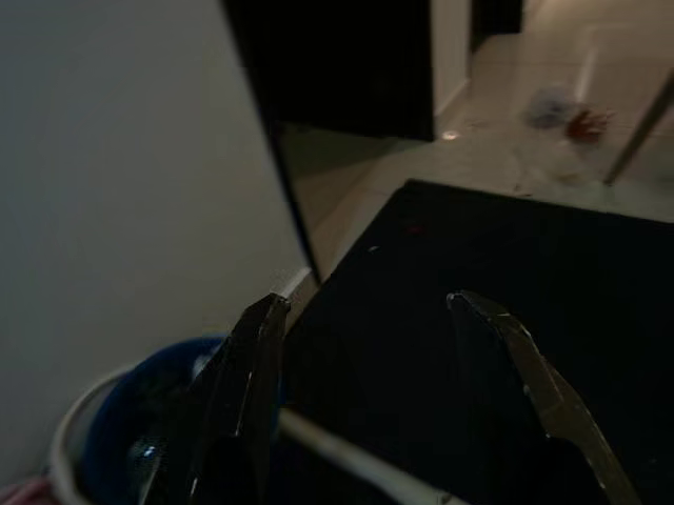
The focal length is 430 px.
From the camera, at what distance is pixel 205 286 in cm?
82.9

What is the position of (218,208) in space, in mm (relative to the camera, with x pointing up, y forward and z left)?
(78, 813, 232)

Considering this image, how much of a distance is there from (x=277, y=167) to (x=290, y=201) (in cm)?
8.7

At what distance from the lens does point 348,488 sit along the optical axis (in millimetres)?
777

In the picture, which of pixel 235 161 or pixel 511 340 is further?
pixel 235 161

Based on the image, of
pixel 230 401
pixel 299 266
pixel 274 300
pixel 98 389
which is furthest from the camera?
pixel 299 266

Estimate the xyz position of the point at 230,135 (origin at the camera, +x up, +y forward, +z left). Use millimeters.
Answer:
(212, 797, 207)

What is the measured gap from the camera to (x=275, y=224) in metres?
0.947

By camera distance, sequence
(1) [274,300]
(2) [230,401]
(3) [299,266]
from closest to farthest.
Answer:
(2) [230,401] < (1) [274,300] < (3) [299,266]

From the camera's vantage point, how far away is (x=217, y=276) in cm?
84.6

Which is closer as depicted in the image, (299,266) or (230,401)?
(230,401)

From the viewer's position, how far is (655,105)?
42.12 inches

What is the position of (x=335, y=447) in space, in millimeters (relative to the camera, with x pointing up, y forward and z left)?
(-378, 827, 14)

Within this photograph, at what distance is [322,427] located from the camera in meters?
0.858

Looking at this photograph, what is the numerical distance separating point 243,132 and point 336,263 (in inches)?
19.03

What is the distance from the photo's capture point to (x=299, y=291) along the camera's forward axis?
3.473 feet

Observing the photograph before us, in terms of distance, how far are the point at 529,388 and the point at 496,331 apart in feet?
0.038

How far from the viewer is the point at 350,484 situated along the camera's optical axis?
0.783 meters

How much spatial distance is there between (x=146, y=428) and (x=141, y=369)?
0.096m

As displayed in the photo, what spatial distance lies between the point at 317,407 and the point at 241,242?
1.223 feet

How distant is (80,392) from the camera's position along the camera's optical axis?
66.2 cm

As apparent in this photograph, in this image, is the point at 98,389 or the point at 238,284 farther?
the point at 238,284

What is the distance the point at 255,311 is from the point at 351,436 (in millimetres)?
823
